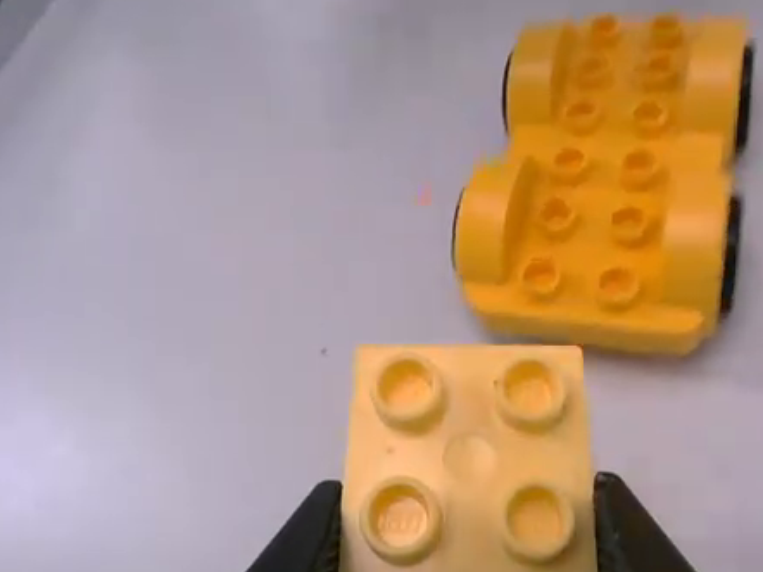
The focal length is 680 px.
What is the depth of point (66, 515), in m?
0.165
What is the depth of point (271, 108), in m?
0.235
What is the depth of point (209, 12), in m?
0.281
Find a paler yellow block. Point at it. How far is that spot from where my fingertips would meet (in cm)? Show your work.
Where the fingertips would meet: pixel (466, 517), depth ≈ 9.5 cm
Paler yellow block: pixel (468, 550), depth ≈ 8.4 cm
Forward = object depth − fingertip depth = 8.4 − 9.5 = -1.1 cm
Right of the fingertips ≈ 0.0 cm
Down from the fingertips ≈ 0.0 cm
Total distance = √(forward² + right² + down²) = √((-1.1)² + 0.0² + 0.0²) = 1.1 cm
